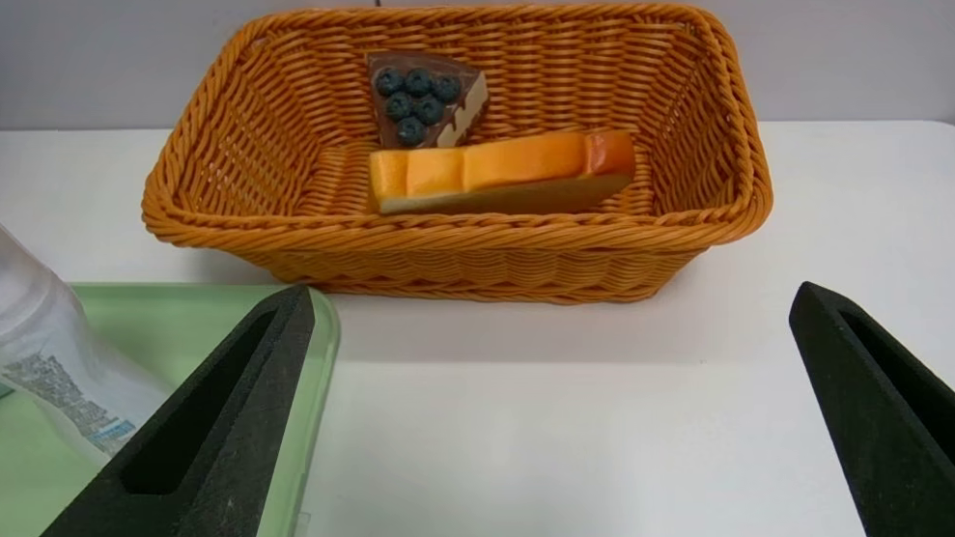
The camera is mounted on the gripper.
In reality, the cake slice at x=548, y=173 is 3.1 cm wide.
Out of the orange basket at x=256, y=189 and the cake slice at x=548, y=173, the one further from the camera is the orange basket.
